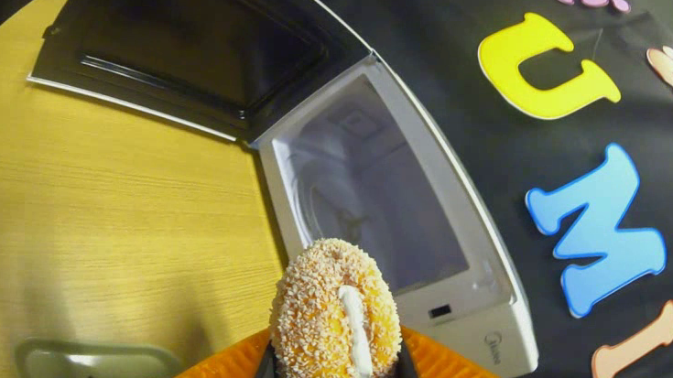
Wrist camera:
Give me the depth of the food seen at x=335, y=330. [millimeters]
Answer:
97 mm
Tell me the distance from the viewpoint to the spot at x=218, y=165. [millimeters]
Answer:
342 mm
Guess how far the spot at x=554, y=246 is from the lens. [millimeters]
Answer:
480 mm
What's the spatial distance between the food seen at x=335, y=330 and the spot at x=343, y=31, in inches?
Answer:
12.1 in
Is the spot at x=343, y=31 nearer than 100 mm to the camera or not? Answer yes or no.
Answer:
no
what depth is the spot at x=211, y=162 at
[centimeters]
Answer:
33.6 cm
